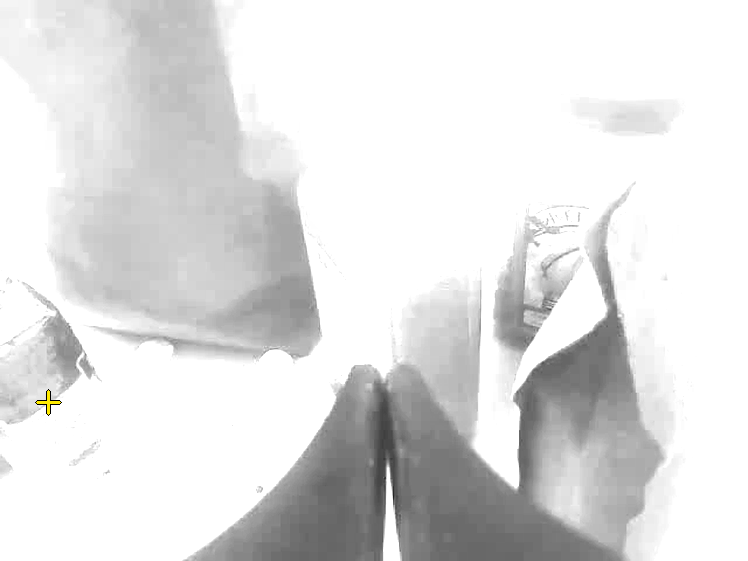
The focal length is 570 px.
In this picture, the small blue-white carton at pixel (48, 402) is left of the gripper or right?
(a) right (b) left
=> (b) left
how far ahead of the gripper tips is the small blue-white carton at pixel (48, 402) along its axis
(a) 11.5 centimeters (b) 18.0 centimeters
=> (a) 11.5 centimeters
